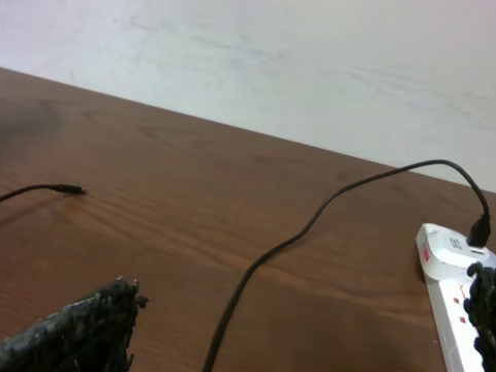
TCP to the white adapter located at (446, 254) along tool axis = 19.8 cm.
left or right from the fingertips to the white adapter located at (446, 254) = Right.
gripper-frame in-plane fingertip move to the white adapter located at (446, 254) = Right by 14.9 cm, down by 12.7 cm.
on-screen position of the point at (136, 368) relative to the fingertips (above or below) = Below.
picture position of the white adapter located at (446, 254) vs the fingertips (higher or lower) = Higher.
